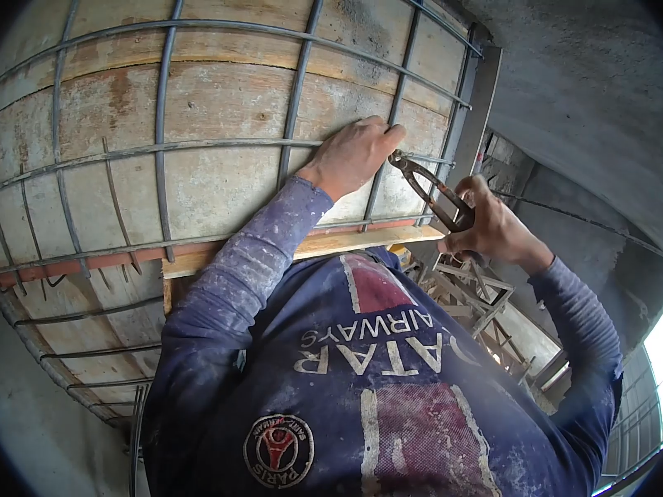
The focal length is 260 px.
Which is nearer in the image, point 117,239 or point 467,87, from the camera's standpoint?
point 117,239

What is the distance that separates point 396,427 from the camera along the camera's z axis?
0.432 feet

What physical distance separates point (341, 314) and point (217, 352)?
14.1 cm

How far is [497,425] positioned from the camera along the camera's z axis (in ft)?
0.413

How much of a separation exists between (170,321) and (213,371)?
8.2 centimetres

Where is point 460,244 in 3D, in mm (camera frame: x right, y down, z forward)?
(175, -5, 314)

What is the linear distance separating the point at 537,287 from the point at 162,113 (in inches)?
19.63

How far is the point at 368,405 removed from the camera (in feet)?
0.507

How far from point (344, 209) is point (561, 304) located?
0.364 meters

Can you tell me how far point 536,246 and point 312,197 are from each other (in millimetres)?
283

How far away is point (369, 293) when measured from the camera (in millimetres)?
294

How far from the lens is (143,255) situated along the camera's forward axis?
0.919 feet

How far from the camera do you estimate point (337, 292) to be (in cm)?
31.0

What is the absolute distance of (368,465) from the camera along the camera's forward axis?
0.114m

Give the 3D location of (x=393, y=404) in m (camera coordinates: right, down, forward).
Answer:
(0.044, 0.113, 0.155)

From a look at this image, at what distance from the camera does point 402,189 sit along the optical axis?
18.72 inches

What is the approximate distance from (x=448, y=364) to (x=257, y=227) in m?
0.243

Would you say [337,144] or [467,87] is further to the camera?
[467,87]

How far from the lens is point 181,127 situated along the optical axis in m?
0.226

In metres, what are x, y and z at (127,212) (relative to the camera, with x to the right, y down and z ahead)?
(-0.253, -0.043, 0.237)
